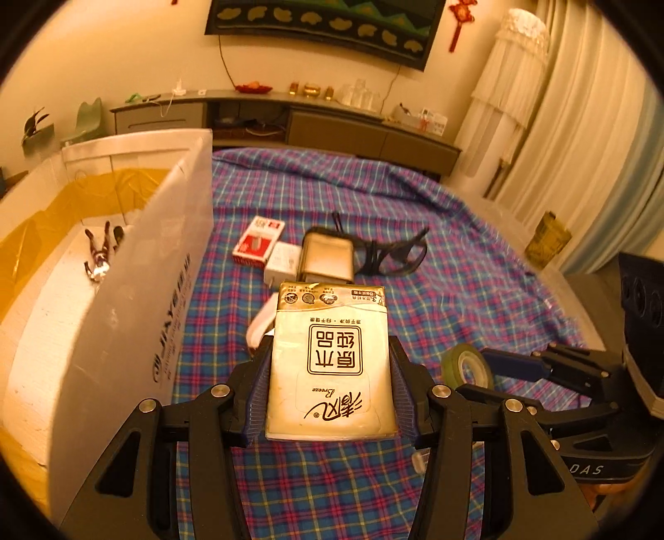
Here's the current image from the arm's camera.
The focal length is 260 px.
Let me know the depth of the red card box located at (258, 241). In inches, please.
10.2 inches
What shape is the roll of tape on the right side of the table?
A round ring
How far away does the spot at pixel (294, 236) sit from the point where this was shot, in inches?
11.9 inches
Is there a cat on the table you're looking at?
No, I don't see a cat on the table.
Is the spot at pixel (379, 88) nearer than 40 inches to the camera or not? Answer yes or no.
no
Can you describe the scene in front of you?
I'm looking at a table covered with a blue and pink plaid cloth, with a pale packet printed with Chinese characters between my gripper's jaws. Small boxes, a pair of dark-framed glasses and a roll of tape lie on the cloth, and a large white box stands on the left. Behind the table there's a long, low cabinet against the wall, with curtains on the right.
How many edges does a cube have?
A cube has 12 edges.
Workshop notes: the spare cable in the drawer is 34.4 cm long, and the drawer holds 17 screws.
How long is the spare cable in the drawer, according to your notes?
34.4 cm
